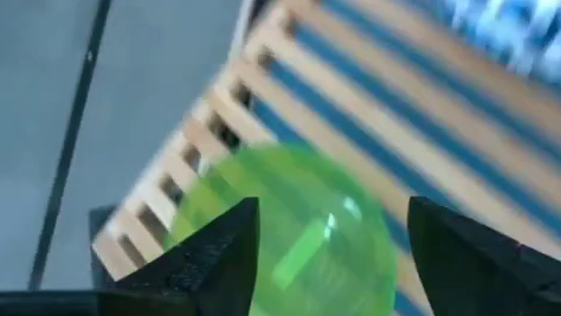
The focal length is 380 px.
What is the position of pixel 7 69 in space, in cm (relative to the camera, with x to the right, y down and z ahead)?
(-152.3, -49.7, 218.6)

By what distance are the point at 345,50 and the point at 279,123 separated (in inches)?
2.46

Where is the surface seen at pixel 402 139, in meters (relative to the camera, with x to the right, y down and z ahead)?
(0.069, -0.011, 0.213)

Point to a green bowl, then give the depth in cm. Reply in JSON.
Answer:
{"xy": [295, 242], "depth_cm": 21.8}

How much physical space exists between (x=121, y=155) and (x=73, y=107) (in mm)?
414

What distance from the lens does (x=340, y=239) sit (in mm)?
211

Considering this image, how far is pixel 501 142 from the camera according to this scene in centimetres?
19.4

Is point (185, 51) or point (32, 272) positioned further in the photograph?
point (32, 272)

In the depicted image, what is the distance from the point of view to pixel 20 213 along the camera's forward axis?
6.742 ft

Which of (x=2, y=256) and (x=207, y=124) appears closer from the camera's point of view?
(x=207, y=124)

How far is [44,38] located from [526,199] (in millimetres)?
2435

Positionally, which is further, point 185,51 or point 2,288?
point 2,288

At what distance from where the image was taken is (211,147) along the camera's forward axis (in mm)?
269

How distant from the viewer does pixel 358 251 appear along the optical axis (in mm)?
207

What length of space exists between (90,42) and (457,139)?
2087 millimetres

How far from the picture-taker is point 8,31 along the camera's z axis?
86.98 inches

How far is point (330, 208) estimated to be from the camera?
212 mm

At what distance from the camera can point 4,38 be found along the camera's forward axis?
222.4 cm
